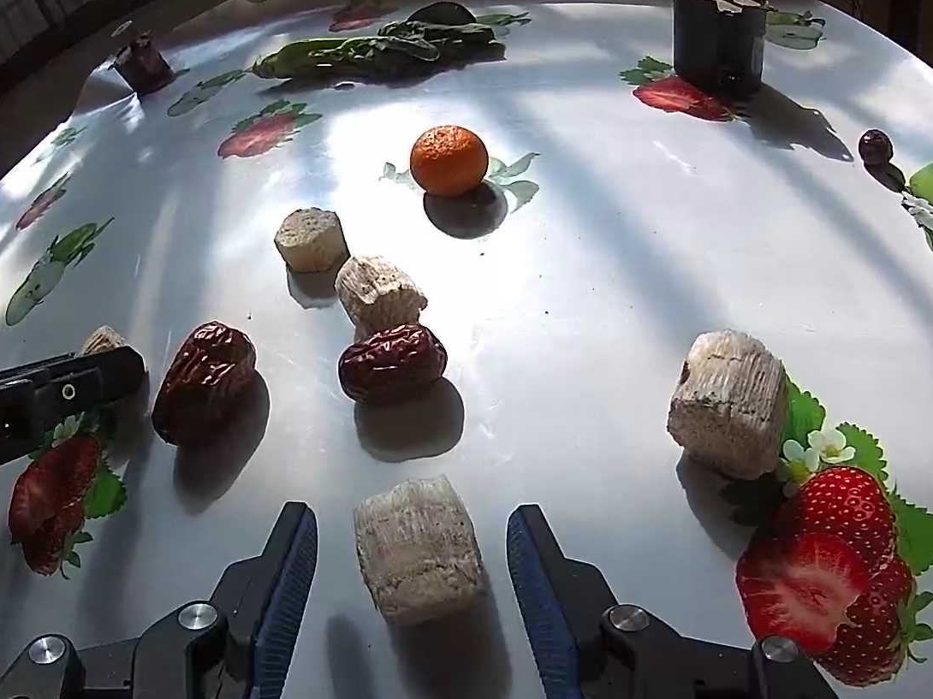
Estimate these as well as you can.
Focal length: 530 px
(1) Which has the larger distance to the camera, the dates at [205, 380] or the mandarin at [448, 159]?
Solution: The mandarin.
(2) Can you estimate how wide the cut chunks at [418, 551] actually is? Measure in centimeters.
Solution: About 2.6cm, judging by the image.
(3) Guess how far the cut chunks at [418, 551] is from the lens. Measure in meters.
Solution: Depth: 0.105m.
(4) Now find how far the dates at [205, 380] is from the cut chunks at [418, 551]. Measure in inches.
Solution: It's about 3.6in.
